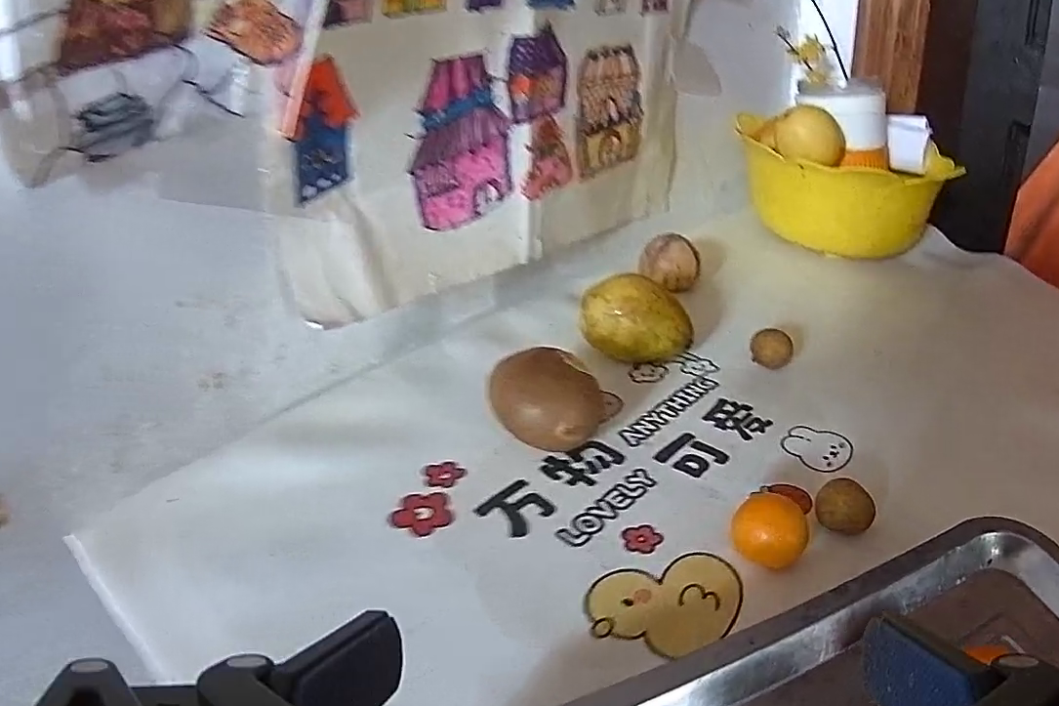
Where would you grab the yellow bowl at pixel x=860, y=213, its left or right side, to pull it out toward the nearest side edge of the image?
right

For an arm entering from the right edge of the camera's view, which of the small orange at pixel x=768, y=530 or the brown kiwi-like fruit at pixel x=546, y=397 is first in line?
the small orange

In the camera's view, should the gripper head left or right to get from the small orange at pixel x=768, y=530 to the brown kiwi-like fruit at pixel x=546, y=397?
left

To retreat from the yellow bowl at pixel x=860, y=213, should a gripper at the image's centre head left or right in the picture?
left

